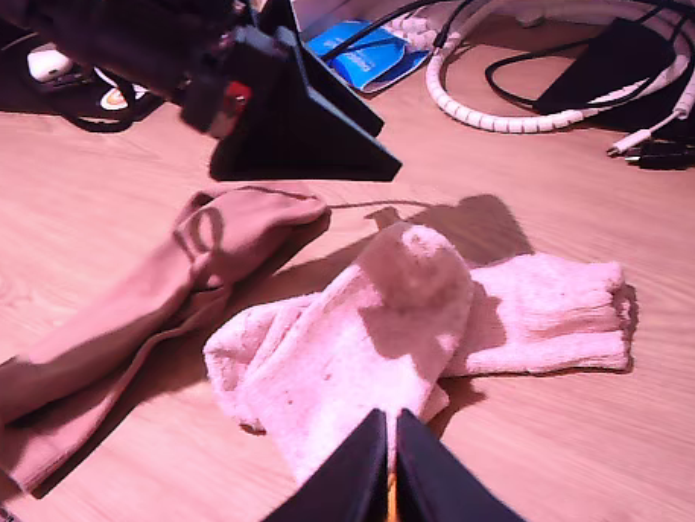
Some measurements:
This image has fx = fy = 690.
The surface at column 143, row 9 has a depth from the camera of 27.1 cm.
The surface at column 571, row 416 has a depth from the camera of 34.2 cm.
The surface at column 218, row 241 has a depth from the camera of 45.8 cm.
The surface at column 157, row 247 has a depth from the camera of 49.0 cm.
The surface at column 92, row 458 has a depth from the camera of 39.3 cm.
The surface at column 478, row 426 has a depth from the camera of 35.0 cm.
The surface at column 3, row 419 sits 41.7 cm from the camera.
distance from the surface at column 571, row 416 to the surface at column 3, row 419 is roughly 32.6 cm
